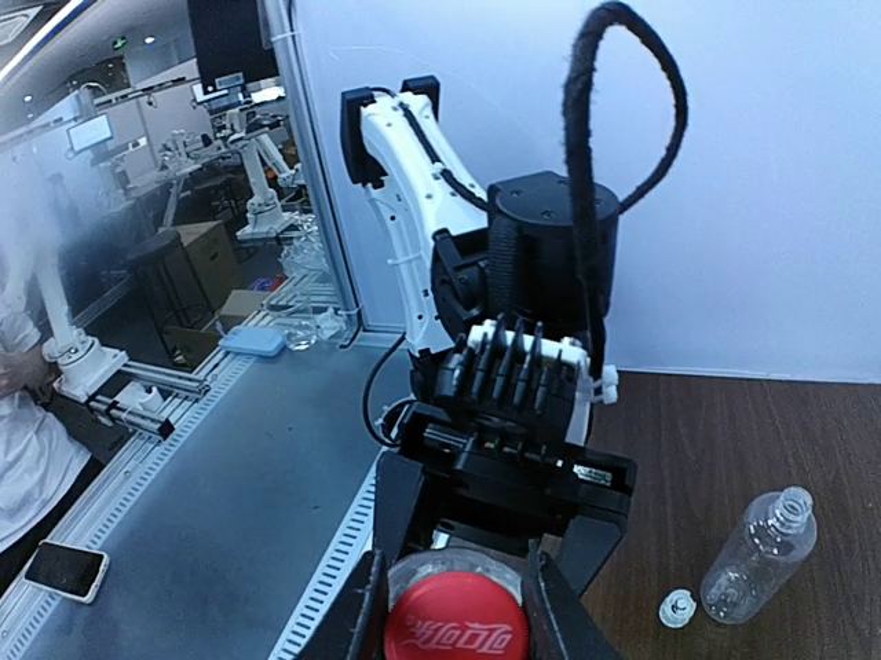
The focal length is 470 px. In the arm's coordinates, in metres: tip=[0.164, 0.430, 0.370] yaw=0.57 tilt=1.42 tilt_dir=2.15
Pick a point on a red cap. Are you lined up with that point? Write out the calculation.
Red cap: at (454, 615)
Spot straight below the gripper: (454, 577)
Error right in the image ≈ 0.000 m
Error up in the image ≈ -0.012 m
Image right, in the arm's axes = (cos(yaw), sin(yaw)) = (cos(0.57), sin(0.57)) = (0.842, 0.540)
Image up, in the arm's axes = (-sin(yaw), cos(yaw)) = (-0.540, 0.842)
Move = error right × image right + error up × image up = 0.000 × (0.842, 0.540) + (-0.012) × (-0.540, 0.842) = (0.006, -0.010) m
Target = tip + move = (0.164, 0.430) + (0.006, -0.010) = (0.170, 0.420) m
Distance to move = √(0.006² + (-0.010)²) = 0.012 m
Lined up (within 0.02 m)? 0.012 < 0.02, so yes
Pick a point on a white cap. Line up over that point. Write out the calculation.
White cap: at (677, 608)
Spot straight below the gripper: (454, 577)
Error right in the image ≈ 0.179 m
Error up in the image ≈ 0.101 m, after correcting for the viewing angle (in raw pixels, the point is below the landing spot)
Image right, in the arm's axes = (cos(yaw), sin(yaw)) = (cos(0.57), sin(0.57)) = (0.842, 0.540)
Image up, in the arm's axes = (-sin(yaw), cos(yaw)) = (-0.540, 0.842)
Move = error right × image right + error up × image up = 0.179 × (0.842, 0.540) + 0.101 × (-0.540, 0.842) = (0.096, 0.182) m
Target = tip + move = (0.164, 0.430) + (0.096, 0.182) = (0.260, 0.612) m
Distance to move = √(0.096² + 0.182²) = 0.206 m
Already lined up (within 0.02 m)? 0.206 ≥ 0.02, so no
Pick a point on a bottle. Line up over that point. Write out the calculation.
Bottle: at (775, 535)
Spot straight below the gripper: (454, 577)
Error right in the image ≈ 0.224 m
Error up in the image ≈ 0.092 m
Image right, in the arm's axes = (cos(yaw), sin(yaw)) = (cos(0.57), sin(0.57)) = (0.842, 0.540)
Image up, in the arm's axes = (-sin(yaw), cos(yaw)) = (-0.540, 0.842)
Move = error right × image right + error up × image up = 0.224 × (0.842, 0.540) + 0.092 × (-0.540, 0.842) = (0.139, 0.198) m
Target = tip + move = (0.164, 0.430) + (0.139, 0.198) = (0.303, 0.628) m
Distance to move = √(0.139² + 0.198²) = 0.242 m
Already lined up (within 0.02 m)? 0.242 ≥ 0.02, so no
